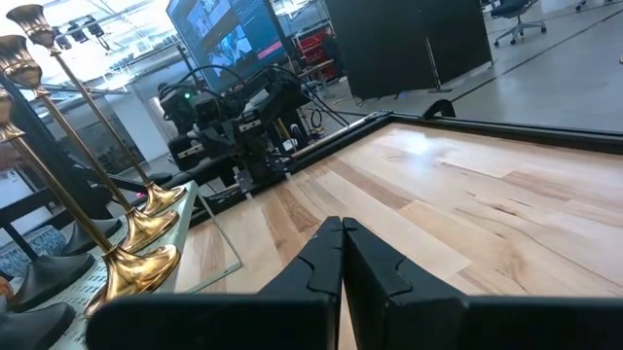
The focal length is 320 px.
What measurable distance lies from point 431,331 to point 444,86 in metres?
4.490

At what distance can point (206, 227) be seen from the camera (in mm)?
702

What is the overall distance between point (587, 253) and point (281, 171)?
1.935 feet

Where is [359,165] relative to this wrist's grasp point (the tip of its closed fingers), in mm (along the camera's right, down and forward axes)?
(87, -41, 544)

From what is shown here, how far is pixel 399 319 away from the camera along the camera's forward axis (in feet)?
0.178

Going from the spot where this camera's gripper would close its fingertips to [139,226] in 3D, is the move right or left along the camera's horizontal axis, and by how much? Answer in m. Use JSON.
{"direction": "left", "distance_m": 0.171}

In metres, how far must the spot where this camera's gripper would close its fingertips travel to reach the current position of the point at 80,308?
0.221

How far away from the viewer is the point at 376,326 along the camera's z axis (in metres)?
0.067

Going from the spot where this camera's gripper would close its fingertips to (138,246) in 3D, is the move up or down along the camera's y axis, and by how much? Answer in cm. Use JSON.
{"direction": "down", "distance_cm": 4.4}

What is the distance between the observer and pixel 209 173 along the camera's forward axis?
1.051 meters

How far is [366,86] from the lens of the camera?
4.968 m

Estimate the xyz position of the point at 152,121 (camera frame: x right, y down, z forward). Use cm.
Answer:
(-240.4, -83.6, 471.2)

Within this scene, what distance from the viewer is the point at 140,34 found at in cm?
424.2

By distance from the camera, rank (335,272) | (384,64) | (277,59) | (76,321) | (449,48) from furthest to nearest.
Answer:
1. (384,64)
2. (449,48)
3. (277,59)
4. (76,321)
5. (335,272)

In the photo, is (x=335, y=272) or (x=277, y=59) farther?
(x=277, y=59)

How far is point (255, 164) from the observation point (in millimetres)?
764

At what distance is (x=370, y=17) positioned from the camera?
4257 mm

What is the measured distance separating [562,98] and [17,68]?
3.159 m

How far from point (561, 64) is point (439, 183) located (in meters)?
3.620

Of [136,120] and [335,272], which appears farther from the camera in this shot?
[136,120]

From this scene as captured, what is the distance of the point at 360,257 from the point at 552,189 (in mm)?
380

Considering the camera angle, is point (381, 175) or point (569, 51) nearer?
point (381, 175)

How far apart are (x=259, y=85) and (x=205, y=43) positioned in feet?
1.846

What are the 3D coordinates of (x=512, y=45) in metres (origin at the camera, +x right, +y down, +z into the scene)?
(2.852, -1.874, 4.449)

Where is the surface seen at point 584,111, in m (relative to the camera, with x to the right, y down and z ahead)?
(1.865, -0.448, 2.139)

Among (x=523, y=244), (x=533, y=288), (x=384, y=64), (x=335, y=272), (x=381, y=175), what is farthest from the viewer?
(x=384, y=64)

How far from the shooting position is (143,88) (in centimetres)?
454.2
